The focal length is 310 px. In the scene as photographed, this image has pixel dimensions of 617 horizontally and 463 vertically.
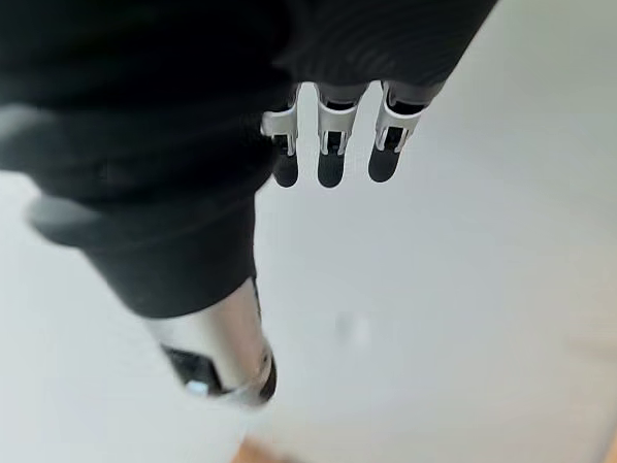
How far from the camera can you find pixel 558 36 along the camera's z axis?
0.390 meters

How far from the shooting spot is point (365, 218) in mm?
380

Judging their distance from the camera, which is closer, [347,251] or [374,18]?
[374,18]

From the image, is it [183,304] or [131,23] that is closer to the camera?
[131,23]

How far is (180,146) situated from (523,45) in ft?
1.635

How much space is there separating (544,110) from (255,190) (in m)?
0.470

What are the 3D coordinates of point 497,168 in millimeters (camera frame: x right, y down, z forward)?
(230, -76, 389)

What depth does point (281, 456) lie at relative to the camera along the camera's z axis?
0.319 meters

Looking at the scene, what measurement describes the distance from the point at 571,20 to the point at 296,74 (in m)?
0.499

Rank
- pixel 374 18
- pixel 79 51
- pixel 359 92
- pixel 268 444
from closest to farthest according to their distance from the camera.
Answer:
1. pixel 79 51
2. pixel 374 18
3. pixel 359 92
4. pixel 268 444

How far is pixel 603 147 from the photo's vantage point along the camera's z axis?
388 millimetres

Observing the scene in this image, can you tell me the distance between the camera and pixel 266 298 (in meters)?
0.358

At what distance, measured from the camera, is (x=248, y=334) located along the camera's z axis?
0.068 meters

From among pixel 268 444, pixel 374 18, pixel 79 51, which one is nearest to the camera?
pixel 79 51

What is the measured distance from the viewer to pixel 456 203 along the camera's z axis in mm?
382

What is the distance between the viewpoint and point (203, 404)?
12.84 inches

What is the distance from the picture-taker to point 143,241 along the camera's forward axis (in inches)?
1.89

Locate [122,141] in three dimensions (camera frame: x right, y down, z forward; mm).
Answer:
(-25, -12, 41)

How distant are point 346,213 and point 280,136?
0.189 meters

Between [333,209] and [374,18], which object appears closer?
[374,18]

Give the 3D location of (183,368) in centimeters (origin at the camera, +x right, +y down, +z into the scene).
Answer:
(-2.7, 3.0, 6.7)

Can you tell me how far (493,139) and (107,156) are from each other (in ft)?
1.468

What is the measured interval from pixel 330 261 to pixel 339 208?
0.066 meters
